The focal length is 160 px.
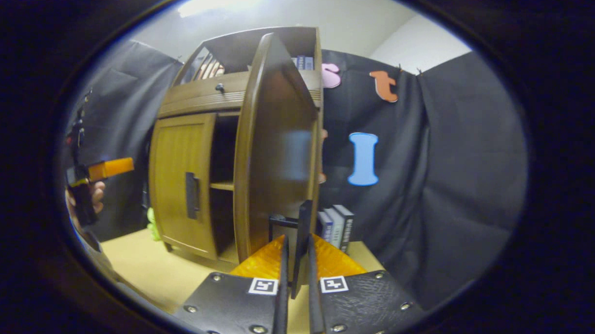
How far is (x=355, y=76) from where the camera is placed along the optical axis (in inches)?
29.55

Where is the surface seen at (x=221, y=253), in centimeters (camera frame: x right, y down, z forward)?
(-26.6, 33.8, 41.7)

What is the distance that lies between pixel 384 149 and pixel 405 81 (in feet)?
2.096

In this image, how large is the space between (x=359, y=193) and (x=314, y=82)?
0.639 metres

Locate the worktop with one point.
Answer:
[178, 270]

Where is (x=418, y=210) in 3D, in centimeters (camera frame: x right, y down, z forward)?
(76.1, 29.9, 72.4)

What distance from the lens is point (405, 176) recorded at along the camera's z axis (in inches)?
28.84

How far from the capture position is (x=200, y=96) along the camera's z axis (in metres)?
0.362

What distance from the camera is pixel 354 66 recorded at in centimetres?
75.2

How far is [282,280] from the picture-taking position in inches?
2.58

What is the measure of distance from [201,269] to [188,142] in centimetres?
52.8

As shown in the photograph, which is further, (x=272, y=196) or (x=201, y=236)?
(x=201, y=236)

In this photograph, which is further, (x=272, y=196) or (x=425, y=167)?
(x=425, y=167)

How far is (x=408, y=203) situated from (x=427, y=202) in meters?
0.136

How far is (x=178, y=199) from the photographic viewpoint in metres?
0.367

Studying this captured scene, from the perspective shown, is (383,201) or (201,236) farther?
(383,201)

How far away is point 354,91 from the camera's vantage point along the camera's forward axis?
2.473ft

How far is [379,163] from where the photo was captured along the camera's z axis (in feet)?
2.486
